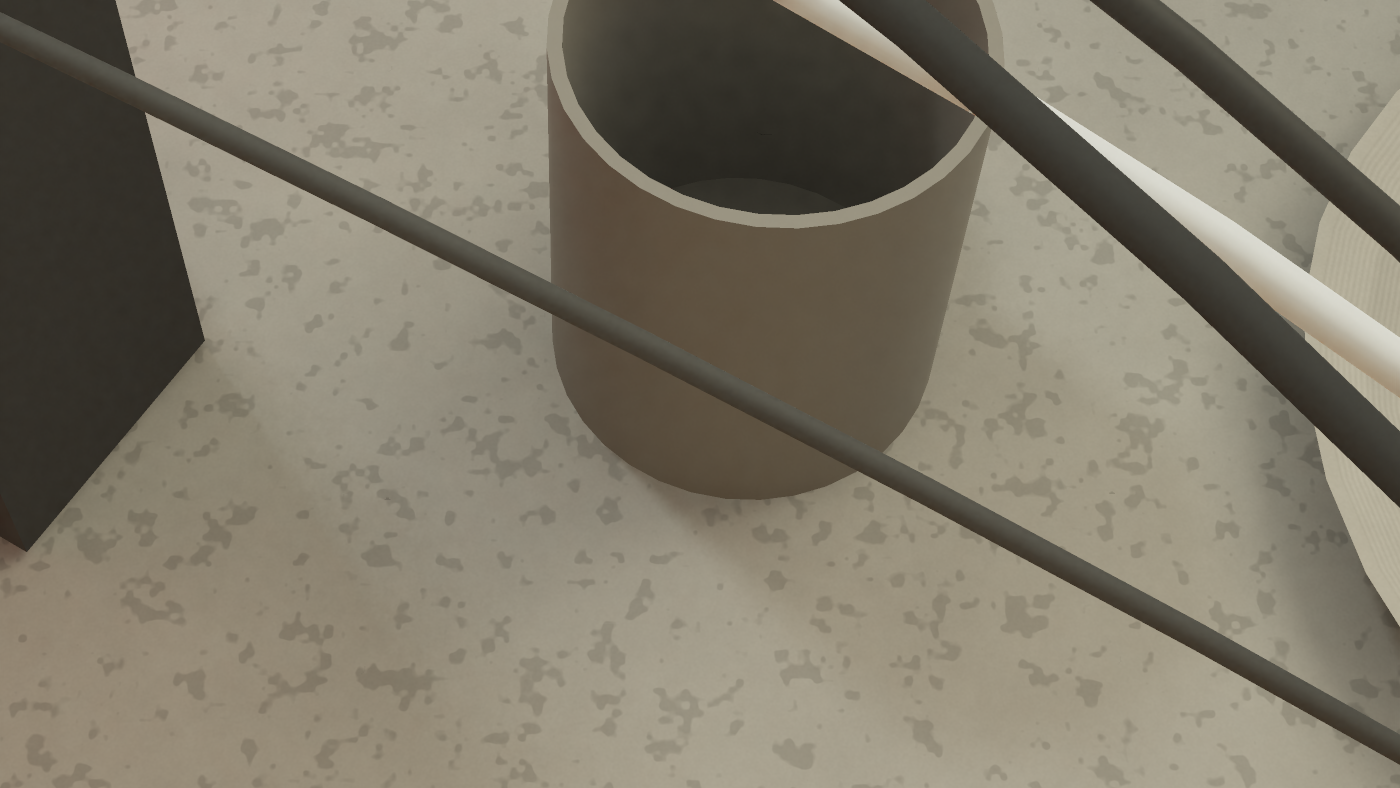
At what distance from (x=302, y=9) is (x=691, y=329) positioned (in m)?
0.179

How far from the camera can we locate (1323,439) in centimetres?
50.4

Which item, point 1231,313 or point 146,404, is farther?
point 146,404

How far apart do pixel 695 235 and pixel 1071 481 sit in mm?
134

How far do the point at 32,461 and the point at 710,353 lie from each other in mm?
145

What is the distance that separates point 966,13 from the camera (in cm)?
46.3

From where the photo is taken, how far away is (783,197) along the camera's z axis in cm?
55.5

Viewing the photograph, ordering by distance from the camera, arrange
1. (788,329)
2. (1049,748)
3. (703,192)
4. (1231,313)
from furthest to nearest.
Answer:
(703,192), (1049,748), (788,329), (1231,313)

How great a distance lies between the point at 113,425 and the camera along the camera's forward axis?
0.508 meters

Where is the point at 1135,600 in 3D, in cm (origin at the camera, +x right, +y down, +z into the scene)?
(4.9, 2.3, 25.9)

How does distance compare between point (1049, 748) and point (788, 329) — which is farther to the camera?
point (1049, 748)

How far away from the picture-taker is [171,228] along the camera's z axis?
1.604ft

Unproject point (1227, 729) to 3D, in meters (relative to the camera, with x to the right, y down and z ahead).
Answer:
(0.113, 0.072, 0.493)

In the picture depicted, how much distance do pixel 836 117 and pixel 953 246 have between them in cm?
7.1

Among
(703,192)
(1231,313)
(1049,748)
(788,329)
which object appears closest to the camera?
(1231,313)

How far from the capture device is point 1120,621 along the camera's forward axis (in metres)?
0.505

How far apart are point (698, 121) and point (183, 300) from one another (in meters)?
0.124

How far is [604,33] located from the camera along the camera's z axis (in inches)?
19.06

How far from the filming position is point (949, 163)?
0.435 metres

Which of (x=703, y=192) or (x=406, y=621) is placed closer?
(x=406, y=621)

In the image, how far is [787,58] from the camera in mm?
517

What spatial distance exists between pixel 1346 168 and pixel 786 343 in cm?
19.6

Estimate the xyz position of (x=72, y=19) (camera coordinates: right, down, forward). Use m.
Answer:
(-0.114, -0.068, 0.417)
